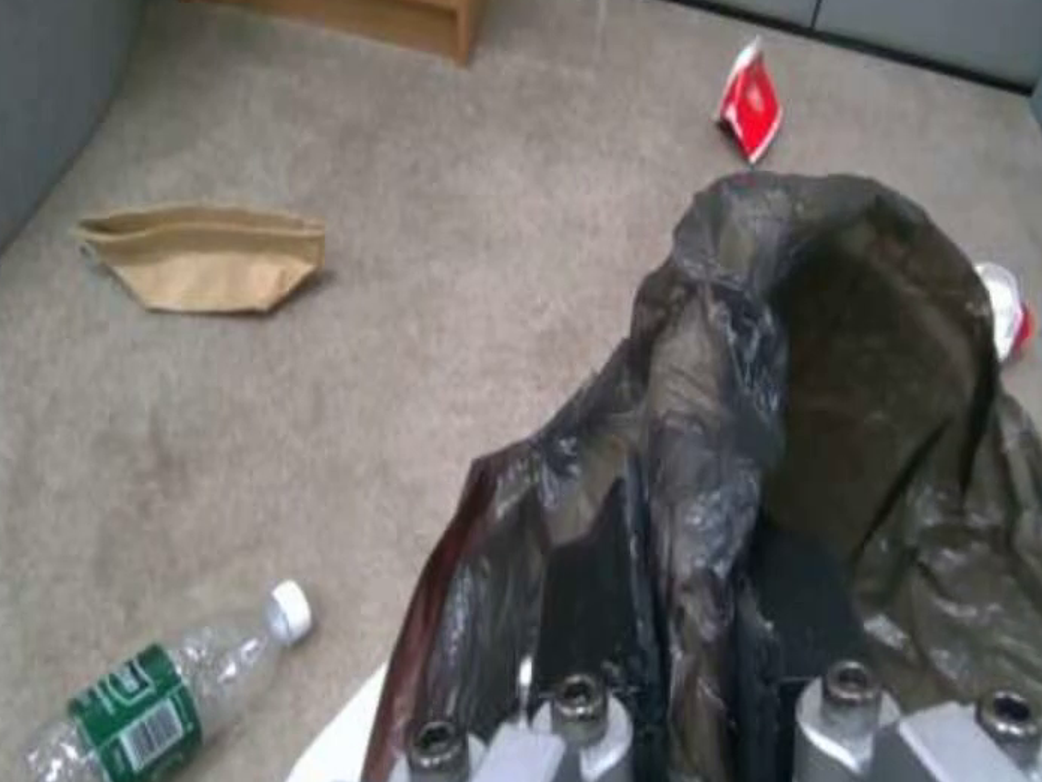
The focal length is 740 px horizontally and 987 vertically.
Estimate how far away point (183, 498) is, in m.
0.606
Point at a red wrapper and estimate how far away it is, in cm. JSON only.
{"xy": [749, 110], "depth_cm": 105.2}
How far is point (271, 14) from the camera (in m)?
1.022
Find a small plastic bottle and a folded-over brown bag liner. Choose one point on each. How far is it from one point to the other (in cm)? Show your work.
Small plastic bottle: pixel (145, 716), depth ≈ 45.6 cm
Folded-over brown bag liner: pixel (201, 259), depth ≈ 71.9 cm
Gap across the image ≈ 30.1 cm
Depth gap = 71.9 - 45.6 = 26.3 cm
Distance = √(gap across the image² + depth gap²) = √(30.1² + 26.3²) = 40.0 cm
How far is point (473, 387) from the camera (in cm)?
73.2
